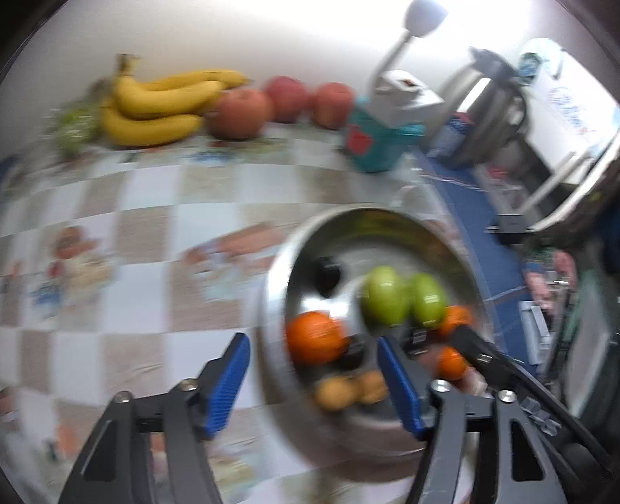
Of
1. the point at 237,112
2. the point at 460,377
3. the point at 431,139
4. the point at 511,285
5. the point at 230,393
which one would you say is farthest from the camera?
the point at 431,139

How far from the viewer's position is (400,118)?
224 mm

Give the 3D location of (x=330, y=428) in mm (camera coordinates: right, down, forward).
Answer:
(14, 115, 129)

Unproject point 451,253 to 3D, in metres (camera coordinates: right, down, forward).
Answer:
(0.156, -0.001, 0.237)

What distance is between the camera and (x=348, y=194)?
27.8 centimetres

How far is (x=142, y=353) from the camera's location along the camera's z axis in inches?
5.61

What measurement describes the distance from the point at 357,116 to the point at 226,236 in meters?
0.217

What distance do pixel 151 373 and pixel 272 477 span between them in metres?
0.120

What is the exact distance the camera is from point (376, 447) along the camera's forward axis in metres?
0.127

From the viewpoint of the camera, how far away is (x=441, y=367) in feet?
0.611

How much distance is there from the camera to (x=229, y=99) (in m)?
0.245

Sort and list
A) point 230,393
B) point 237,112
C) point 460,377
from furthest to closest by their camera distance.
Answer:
point 237,112 → point 460,377 → point 230,393

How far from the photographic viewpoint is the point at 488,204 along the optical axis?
399 mm

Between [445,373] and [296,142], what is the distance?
12.77 inches

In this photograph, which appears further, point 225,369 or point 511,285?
point 511,285

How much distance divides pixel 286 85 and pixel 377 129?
0.151 metres

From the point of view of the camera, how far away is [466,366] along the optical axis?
0.172m

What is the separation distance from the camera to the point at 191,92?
0.227 metres

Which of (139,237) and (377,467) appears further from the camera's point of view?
(139,237)

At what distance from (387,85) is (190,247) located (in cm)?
24.6

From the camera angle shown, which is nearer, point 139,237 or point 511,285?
point 139,237

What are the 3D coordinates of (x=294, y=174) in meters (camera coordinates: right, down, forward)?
(-0.018, -0.090, 0.271)

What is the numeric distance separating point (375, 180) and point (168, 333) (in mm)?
294
